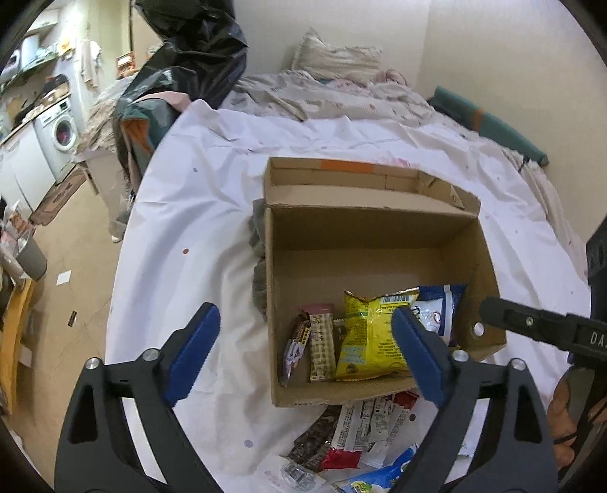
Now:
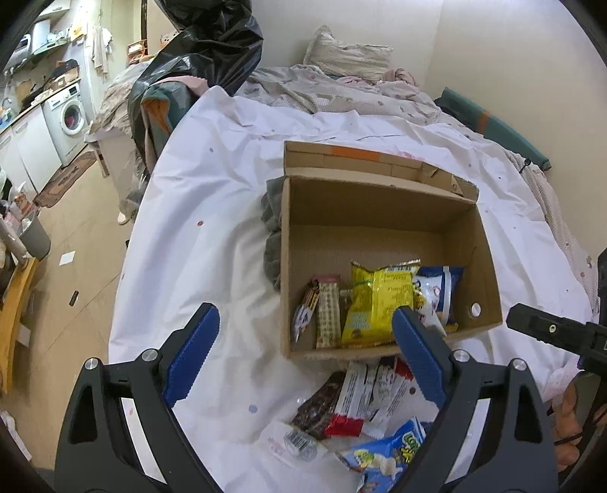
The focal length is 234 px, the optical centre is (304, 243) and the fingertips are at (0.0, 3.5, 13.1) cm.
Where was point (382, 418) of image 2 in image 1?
[381, 448]
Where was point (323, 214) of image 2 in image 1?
[311, 239]
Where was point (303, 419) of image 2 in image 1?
[299, 453]
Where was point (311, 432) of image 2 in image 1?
[308, 465]
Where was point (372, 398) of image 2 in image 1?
[369, 430]
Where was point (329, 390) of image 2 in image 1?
[325, 424]
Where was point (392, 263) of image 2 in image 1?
[387, 292]
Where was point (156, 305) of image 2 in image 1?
[147, 334]
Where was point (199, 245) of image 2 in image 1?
[185, 275]
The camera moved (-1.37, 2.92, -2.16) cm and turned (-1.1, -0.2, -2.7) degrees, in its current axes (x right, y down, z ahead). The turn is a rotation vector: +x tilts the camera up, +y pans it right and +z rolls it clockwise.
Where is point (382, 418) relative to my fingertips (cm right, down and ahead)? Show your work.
Match in image 1: (381, 448)
Lens distortion: too large to triangulate
Depth by eye ≈ 19.9 cm
Right of the camera ≈ 8.8 cm
Down from the camera ≈ 19.8 cm
Offset = (right, down, depth) - fingertips = (8.8, 19.8, 19.9) - (0.0, 3.5, 13.1) = (8.8, 16.3, 6.8) cm
Would closing now pinch that exact spot? no
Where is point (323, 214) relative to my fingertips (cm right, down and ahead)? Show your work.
Match in image 1: (311, 239)
Lens distortion: small
Without the rotation = (311, 239) rotated by (1.1, 0.2, 2.7) degrees = (312, 235)
Shift in y = 235 - 214 = 21 px
Pixels from centre = 235 - 243 = -8 px
Depth = (focal length × move down - pixels from centre × move ahead) / shift = (234 × 2.92 - (-8) × (-2.16)) / 21 = (683.28 - 17.28) / 21 = 666 / 21 = 31.7 cm
Right of the camera = (x - centre x) × depth / focal length = (323 - 304) × 31.7 / 234 = 2.6 cm
Down from the camera = (y - centre y) × depth / focal length = (214 - 243) × 31.7 / 234 = -3.9 cm
Offset = (right, down, depth) - fingertips = (2.6, -3.9, 31.7) - (0.0, 3.5, 13.1) = (2.6, -7.4, 18.6) cm
Would closing now pinch that exact spot? no
